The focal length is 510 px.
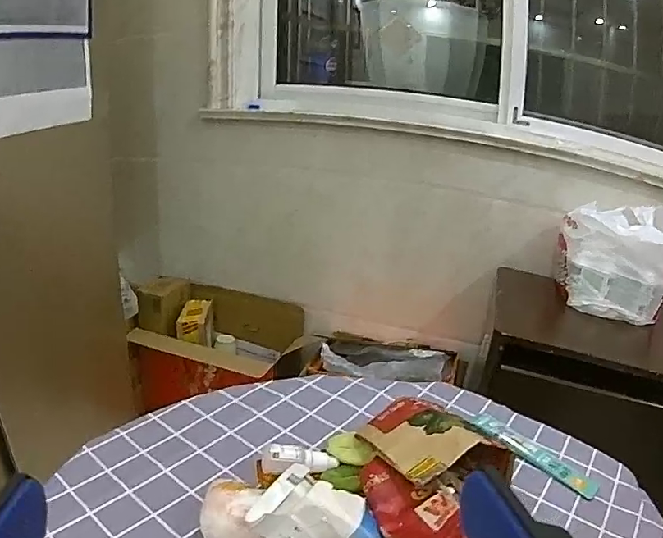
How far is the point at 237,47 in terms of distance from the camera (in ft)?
4.275

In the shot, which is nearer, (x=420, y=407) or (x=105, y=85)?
(x=420, y=407)

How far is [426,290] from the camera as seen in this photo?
52.22 inches

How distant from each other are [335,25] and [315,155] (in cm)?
41.6

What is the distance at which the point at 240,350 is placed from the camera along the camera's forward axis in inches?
59.64

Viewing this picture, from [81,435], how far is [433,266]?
98.4cm

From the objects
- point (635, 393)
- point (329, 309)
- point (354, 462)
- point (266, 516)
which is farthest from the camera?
point (329, 309)

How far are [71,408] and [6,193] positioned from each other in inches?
21.16

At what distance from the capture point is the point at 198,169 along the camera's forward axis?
1.434 m

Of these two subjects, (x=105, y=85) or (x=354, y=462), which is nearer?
(x=354, y=462)

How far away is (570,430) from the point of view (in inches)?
33.18

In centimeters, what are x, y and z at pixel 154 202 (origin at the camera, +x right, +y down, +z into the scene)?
(-54.8, -22.0, 151.7)

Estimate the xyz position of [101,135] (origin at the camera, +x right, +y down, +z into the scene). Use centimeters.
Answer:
(-49.0, -30.6, 100.1)

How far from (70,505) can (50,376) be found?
73.8 cm

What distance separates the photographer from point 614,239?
927 mm

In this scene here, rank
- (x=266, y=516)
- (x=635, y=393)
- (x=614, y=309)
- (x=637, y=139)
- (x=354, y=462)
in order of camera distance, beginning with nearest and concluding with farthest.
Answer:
1. (x=266, y=516)
2. (x=354, y=462)
3. (x=635, y=393)
4. (x=614, y=309)
5. (x=637, y=139)

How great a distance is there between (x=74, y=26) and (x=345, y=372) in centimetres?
99.2

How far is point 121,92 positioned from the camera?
4.705ft

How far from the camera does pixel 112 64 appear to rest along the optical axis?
141.1 cm

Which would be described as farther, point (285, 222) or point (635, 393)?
point (285, 222)

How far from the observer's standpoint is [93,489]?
0.349m

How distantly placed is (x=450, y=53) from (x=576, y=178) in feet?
1.556

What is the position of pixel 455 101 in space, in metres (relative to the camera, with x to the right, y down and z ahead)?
(0.342, -0.452, 1.283)
